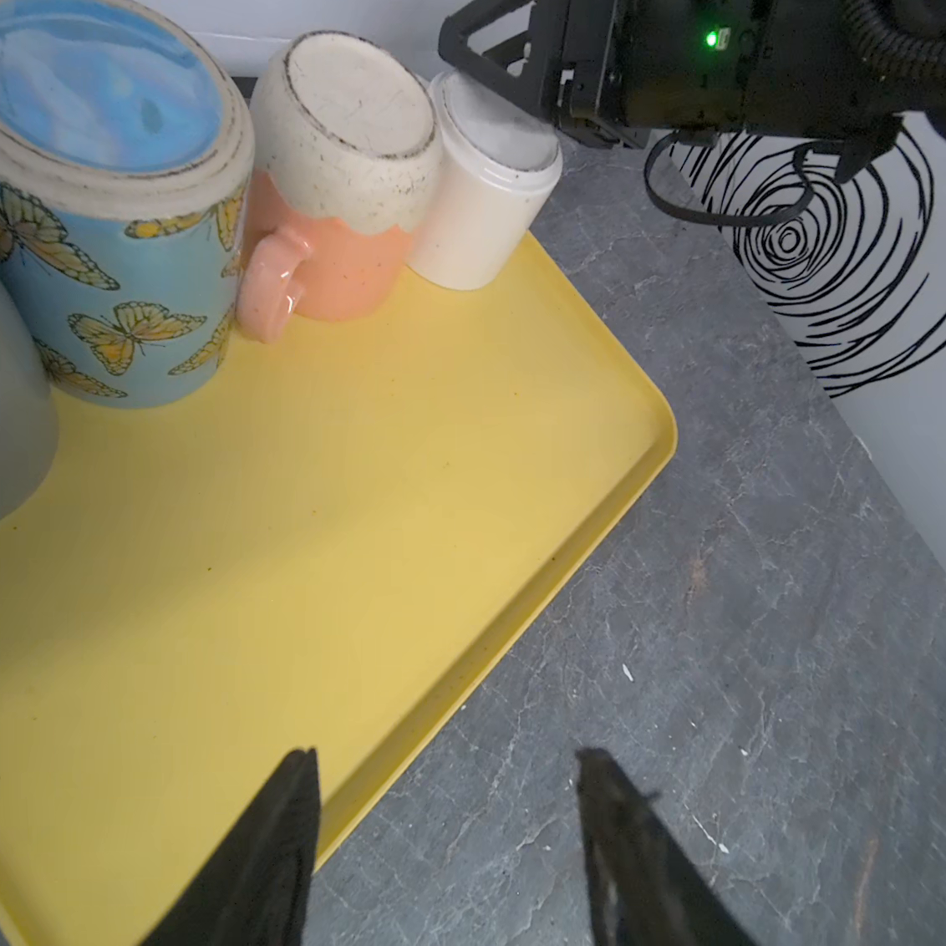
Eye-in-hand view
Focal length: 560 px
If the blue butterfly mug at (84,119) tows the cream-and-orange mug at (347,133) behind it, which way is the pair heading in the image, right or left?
left
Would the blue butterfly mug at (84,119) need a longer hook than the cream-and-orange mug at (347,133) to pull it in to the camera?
no
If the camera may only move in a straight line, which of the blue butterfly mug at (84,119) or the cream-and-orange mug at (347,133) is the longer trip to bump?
the cream-and-orange mug
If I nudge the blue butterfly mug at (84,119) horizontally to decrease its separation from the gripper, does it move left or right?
right
